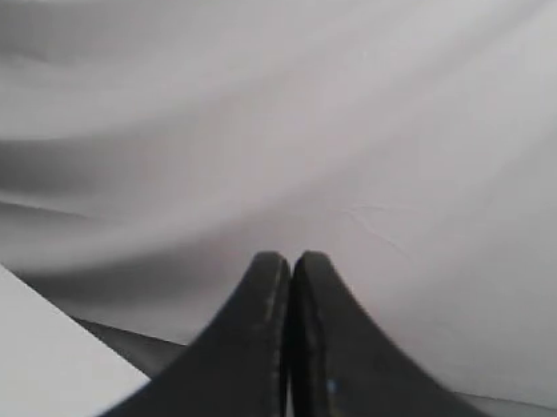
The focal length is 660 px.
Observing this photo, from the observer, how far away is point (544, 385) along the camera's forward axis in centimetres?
80.0

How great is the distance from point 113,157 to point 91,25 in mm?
200

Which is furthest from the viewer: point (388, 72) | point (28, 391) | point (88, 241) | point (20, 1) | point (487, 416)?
point (88, 241)

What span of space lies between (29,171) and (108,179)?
136 millimetres

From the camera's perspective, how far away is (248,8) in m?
0.847

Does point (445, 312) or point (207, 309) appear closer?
point (445, 312)

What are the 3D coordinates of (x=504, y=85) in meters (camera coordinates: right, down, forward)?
(0.264, -0.143, 0.759)

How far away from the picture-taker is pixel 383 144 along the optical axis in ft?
2.741

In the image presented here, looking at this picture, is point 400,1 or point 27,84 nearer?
point 400,1

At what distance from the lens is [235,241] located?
968 millimetres

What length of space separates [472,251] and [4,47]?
75.2 cm

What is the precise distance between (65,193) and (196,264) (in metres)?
0.245

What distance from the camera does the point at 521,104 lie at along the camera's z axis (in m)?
0.754

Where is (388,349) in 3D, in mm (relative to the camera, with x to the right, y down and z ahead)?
(14, 17, 83)

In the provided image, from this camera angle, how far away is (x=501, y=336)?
814 millimetres

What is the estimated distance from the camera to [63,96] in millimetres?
995

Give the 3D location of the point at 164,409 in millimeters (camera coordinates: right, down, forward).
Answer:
(-11, 20, 67)

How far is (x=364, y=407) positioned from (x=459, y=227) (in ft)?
2.543

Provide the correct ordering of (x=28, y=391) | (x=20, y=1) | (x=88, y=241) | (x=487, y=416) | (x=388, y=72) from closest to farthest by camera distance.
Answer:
(x=487, y=416) → (x=28, y=391) → (x=388, y=72) → (x=20, y=1) → (x=88, y=241)

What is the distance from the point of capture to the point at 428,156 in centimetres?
81.4

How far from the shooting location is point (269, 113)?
891 millimetres

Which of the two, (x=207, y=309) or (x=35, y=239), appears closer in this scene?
(x=207, y=309)

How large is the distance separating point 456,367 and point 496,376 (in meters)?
0.048
